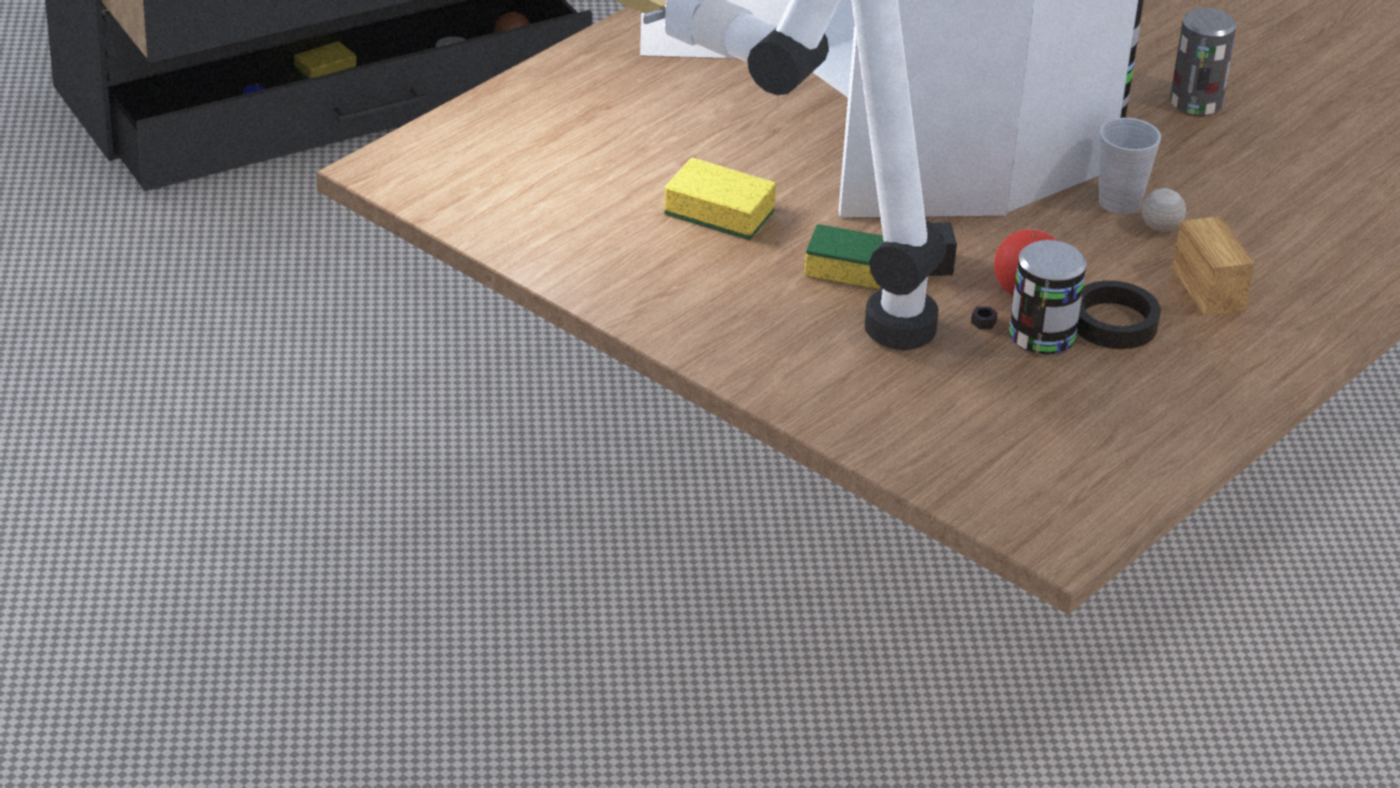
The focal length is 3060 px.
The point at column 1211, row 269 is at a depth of three hundred forty-four centimetres.
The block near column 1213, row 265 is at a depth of three hundred forty-four centimetres.
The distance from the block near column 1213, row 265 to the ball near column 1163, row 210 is fifteen centimetres.
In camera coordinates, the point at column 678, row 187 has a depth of three hundred fifty-six centimetres.
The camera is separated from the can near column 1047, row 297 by three hundred thirty-five centimetres.
